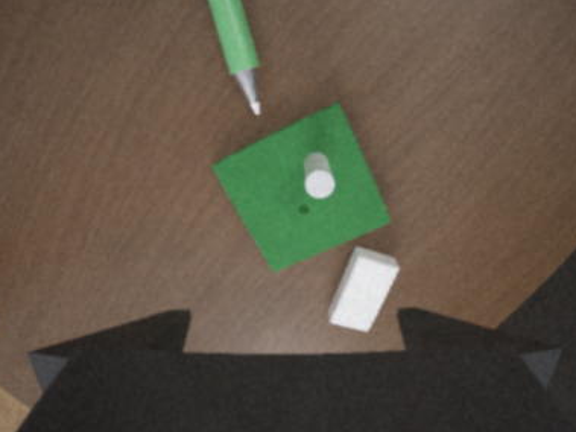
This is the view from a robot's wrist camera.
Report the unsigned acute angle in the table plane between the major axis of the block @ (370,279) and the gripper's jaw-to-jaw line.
about 72°

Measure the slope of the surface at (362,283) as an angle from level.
about 0°

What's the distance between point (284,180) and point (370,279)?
about 0.078 metres

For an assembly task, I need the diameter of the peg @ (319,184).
about 0.013 metres

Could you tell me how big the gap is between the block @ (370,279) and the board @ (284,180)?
about 0.009 metres

